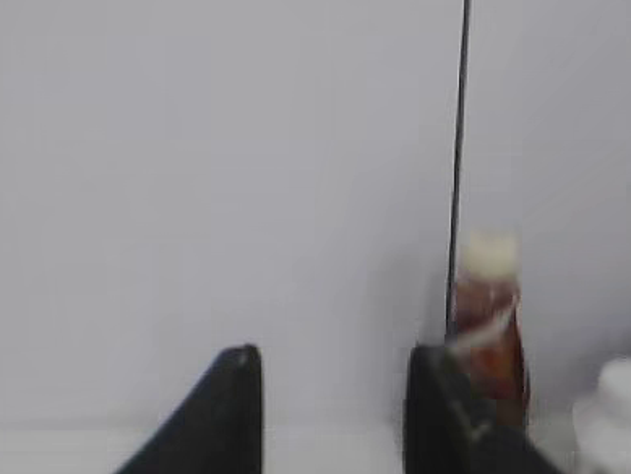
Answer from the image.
[INFO] pixel column 39, row 18 distance from lens: 46.1 cm
[INFO] pixel column 495, row 96 depth estimate: 49.0 cm
[INFO] pixel column 568, row 249 distance from lens: 52.8 cm
[INFO] depth reading for pixel column 106, row 258: 51.3 cm
